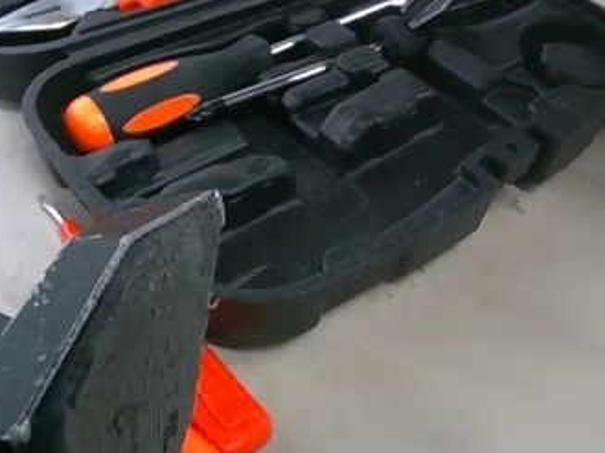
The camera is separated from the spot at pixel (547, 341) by 201 mm.
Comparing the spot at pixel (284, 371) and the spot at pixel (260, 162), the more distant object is the spot at pixel (260, 162).
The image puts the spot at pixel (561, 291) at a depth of 214 mm.
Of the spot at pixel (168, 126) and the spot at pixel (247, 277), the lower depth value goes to the spot at pixel (247, 277).
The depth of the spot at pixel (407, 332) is 201 mm.
